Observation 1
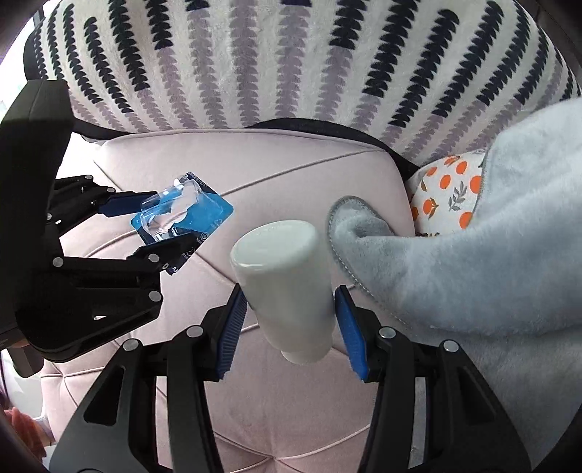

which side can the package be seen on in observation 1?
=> left
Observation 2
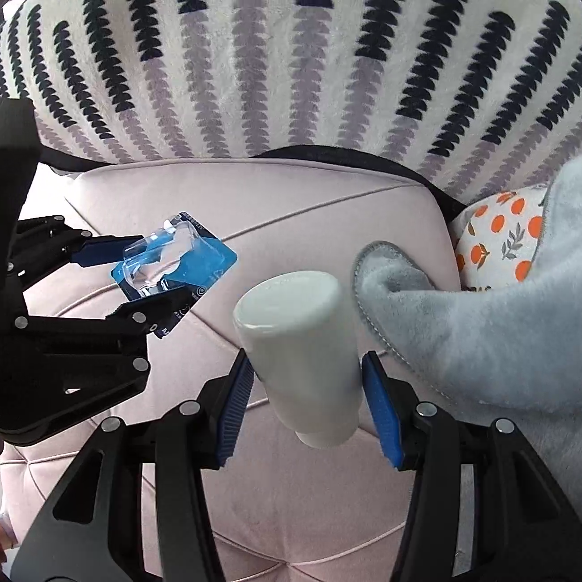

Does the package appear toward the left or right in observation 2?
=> left
